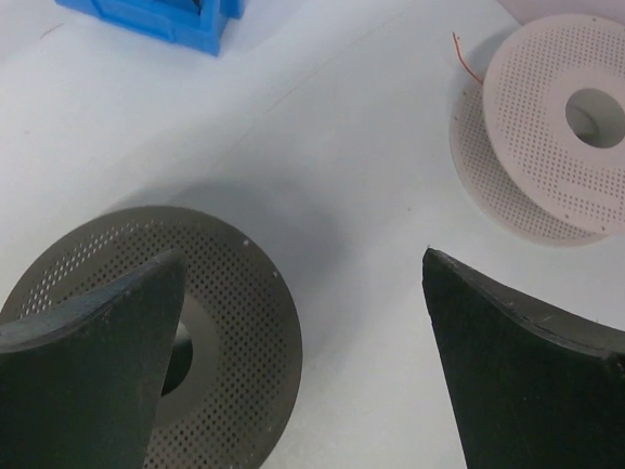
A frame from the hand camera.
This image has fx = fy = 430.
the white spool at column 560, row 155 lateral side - right
